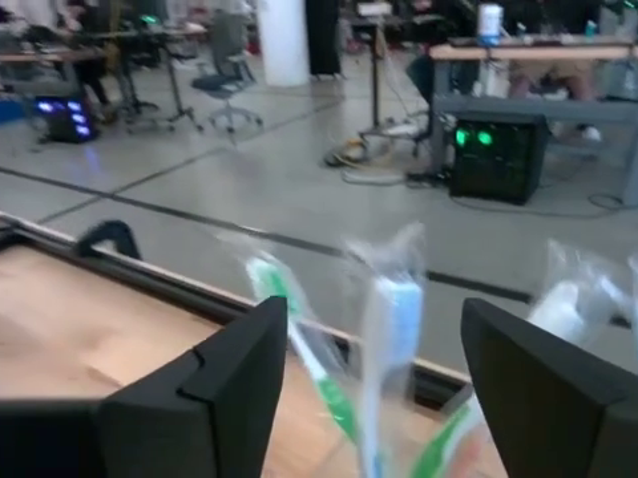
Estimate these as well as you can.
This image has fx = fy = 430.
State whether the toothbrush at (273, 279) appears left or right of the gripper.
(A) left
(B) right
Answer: (A) left
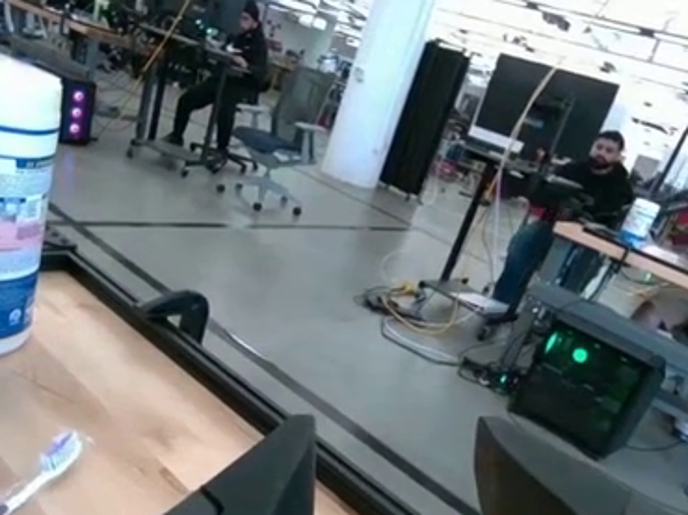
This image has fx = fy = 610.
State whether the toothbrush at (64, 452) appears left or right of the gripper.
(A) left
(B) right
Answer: (A) left
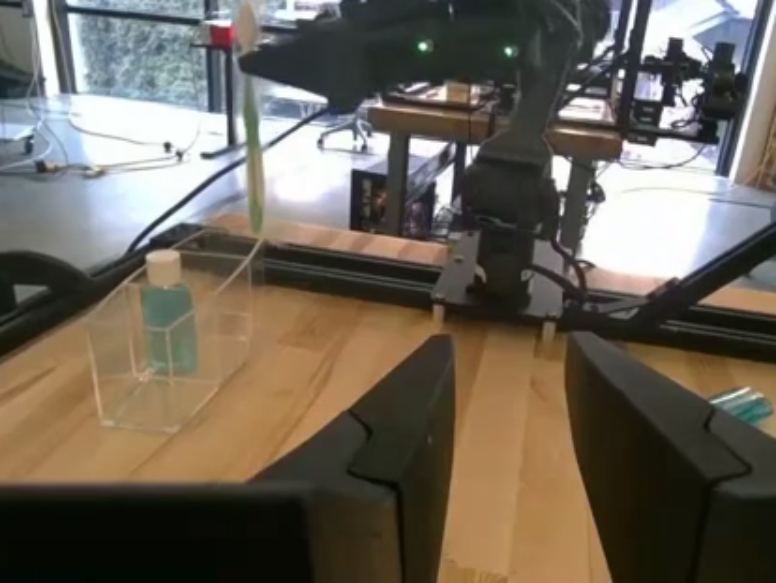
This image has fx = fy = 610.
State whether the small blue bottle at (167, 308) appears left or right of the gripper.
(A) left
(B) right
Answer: (A) left
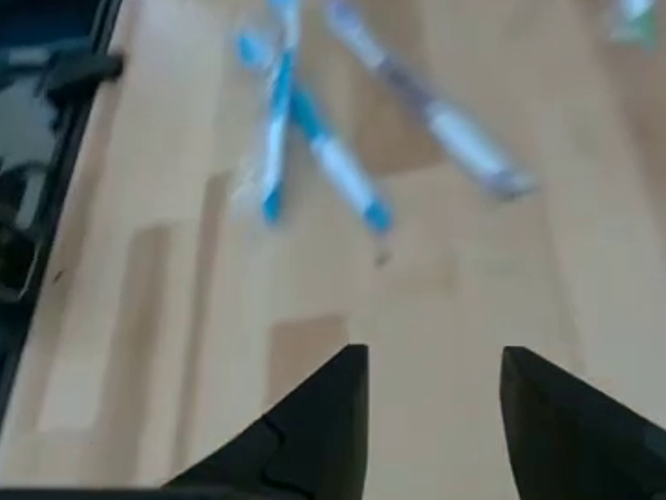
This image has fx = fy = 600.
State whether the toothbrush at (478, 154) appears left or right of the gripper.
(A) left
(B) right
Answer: (B) right
